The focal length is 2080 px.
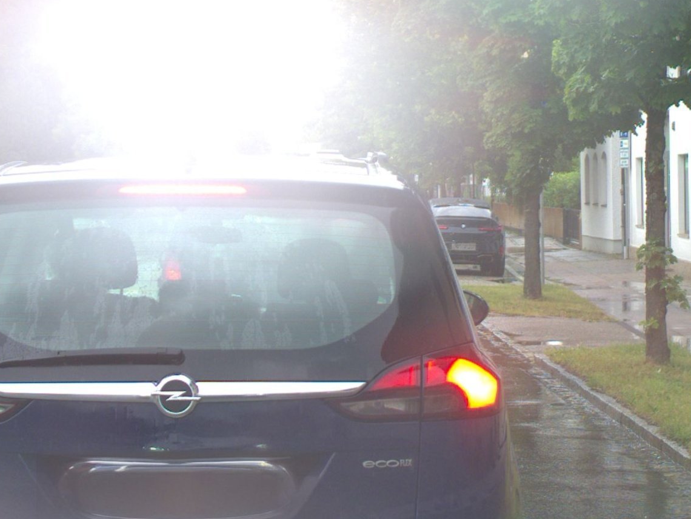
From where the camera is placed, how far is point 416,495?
16.6ft

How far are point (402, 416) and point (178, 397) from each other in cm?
55

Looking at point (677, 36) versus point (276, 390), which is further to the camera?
point (677, 36)

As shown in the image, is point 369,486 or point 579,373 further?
point 579,373

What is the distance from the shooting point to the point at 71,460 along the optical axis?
501 cm

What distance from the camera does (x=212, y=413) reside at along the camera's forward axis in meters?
5.03

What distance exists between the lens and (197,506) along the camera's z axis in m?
5.06

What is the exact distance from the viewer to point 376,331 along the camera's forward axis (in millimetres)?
5173

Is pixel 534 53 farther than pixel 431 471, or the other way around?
pixel 534 53

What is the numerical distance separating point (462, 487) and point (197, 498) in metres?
0.65

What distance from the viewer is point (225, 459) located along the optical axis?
5022 mm

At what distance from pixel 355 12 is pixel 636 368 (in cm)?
3972

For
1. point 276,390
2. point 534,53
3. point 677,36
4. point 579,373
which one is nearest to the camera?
point 276,390

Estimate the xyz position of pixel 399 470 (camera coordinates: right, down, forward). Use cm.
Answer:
(13, 51, 504)

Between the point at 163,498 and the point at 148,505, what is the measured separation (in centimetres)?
4

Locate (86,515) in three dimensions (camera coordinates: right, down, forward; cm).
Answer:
(-62, 61, 499)

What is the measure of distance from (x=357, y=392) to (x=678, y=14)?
11.9 metres

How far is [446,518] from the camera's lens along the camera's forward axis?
16.7 feet

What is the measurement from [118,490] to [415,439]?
73 cm

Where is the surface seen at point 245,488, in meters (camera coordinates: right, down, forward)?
(-0.24, 0.55, 5.04)

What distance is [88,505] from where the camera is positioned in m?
5.05

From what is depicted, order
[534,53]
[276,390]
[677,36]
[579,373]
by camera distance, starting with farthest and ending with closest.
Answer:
[534,53]
[579,373]
[677,36]
[276,390]

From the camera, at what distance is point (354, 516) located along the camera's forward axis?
199 inches
